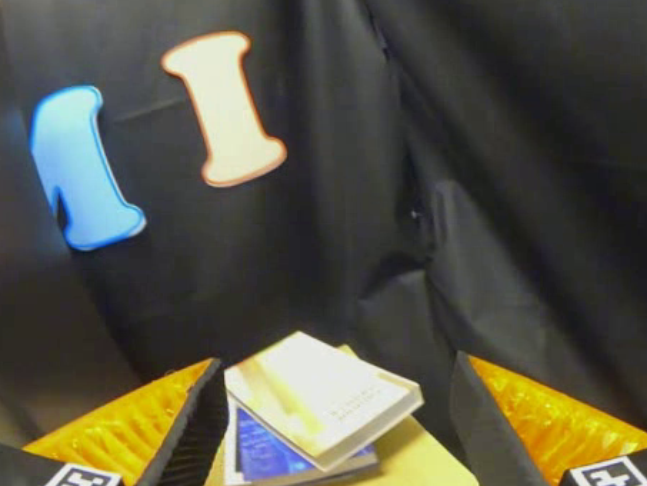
Q1. What is the distance between the camera and the spot at pixel (366,125)? In metres, please.
A1. 0.845 meters

Q2. What is the distance between the camera and the spot at pixel (304,293)? In metres, please.
A2. 0.921 meters

Q3. What is the distance between the camera and the spot at pixel (507,216)? In metres, please.
A3. 0.720 meters

Q4. What is the distance between the camera and the spot at pixel (337,452)? In metres, please.
A4. 0.489 meters

Q5. What is the distance between the camera and the spot at pixel (279,402)? In metres, please.
A5. 0.574 meters

Q6. What is the distance between the camera and the spot at pixel (524,127)? In metres, please.
A6. 0.588 meters

